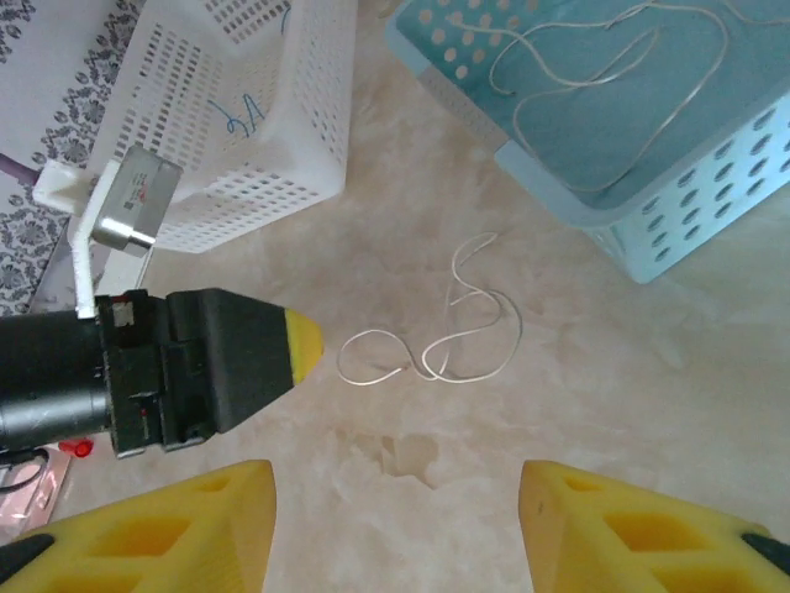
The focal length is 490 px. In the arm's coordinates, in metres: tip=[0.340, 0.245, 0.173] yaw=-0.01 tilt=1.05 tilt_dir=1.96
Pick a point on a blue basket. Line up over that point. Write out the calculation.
Blue basket: at (720, 159)
Spot straight below the gripper: (602, 520)
Offset right in the image ~ 0.079 m
Offset up in the image ~ 0.113 m
Image right, in the arm's axes = (cos(yaw), sin(yaw)) = (cos(-0.01), sin(-0.01)) = (1.000, -0.010)
Image up, in the arm's axes = (-sin(yaw), cos(yaw)) = (0.010, 1.000)
Move = offset right * image right + offset up * image up = 0.079 * (1.000, -0.010) + 0.113 * (0.010, 1.000) = (0.080, 0.112) m
Target = tip + move = (0.340, 0.245) + (0.080, 0.112) = (0.420, 0.357) m
Distance to move = sqrt(0.080**2 + 0.112**2) = 0.138 m
Lined up before moving (within 0.02 m)? 0.138 >= 0.02, so no
